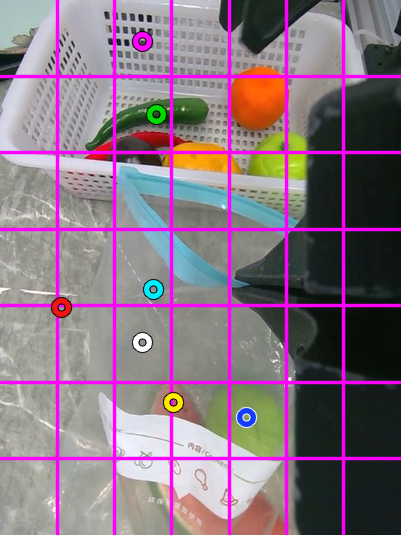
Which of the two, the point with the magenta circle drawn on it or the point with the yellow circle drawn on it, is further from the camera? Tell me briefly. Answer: the point with the magenta circle drawn on it
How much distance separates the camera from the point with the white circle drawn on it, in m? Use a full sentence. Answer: The point with the white circle drawn on it sits about 0.326 m away.
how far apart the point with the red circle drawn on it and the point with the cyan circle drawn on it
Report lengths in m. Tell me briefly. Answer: roughly 0.096 m
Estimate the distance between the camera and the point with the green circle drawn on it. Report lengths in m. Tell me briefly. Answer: Looks like 0.412 m.
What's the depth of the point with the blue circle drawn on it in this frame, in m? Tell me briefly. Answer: I'd estimate 0.245 m.
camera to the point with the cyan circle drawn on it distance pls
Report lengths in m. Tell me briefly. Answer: Around 0.348 m.
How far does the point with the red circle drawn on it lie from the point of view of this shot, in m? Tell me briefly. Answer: Somewhere near 0.337 m.
